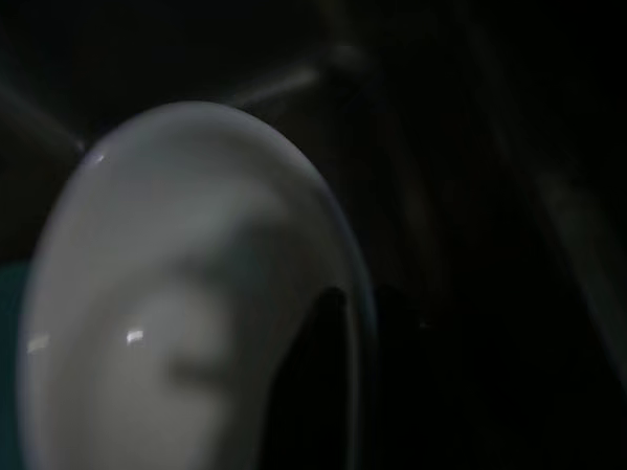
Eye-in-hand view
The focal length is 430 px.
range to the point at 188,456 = 0.142 m
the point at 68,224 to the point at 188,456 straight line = 0.090 m
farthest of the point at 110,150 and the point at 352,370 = the point at 110,150
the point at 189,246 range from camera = 0.153 m
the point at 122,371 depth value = 0.156 m
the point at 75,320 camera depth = 0.157 m
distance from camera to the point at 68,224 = 0.152 m
